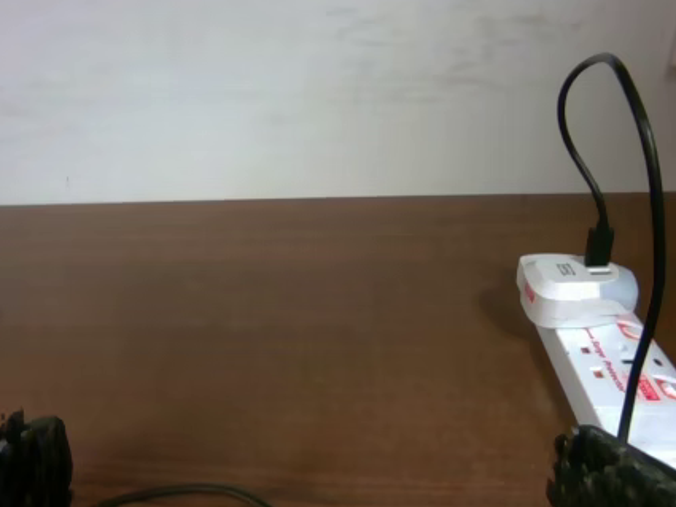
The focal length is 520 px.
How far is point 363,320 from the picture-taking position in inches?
16.16

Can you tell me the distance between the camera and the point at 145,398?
34.0 centimetres

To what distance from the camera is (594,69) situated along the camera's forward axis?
55.2 cm

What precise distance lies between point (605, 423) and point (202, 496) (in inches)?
8.74

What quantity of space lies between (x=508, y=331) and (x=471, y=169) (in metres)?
0.270

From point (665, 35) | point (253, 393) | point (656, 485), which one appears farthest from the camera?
point (665, 35)

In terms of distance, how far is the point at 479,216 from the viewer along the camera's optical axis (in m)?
0.570

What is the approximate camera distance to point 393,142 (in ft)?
1.952

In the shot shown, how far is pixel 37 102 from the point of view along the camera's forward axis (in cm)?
58.1

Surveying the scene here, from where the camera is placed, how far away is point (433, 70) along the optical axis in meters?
0.556

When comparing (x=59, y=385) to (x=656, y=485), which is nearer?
(x=656, y=485)

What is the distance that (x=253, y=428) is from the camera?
12.44 inches

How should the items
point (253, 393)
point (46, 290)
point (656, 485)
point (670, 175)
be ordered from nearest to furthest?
point (656, 485)
point (253, 393)
point (46, 290)
point (670, 175)

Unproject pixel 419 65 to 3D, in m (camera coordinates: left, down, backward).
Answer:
(-0.086, -0.200, -0.554)

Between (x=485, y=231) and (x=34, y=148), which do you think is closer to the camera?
(x=485, y=231)

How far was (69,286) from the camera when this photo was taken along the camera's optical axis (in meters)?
0.468

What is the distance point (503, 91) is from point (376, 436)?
16.30 inches

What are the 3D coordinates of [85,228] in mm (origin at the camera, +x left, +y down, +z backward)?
(288, -29, -578)

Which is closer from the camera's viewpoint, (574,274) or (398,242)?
(574,274)

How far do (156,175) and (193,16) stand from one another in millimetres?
189

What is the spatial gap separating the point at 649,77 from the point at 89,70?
1.987ft

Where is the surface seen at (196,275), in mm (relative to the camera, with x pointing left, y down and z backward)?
(132, 21, -478)

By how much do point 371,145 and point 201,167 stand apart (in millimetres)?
204
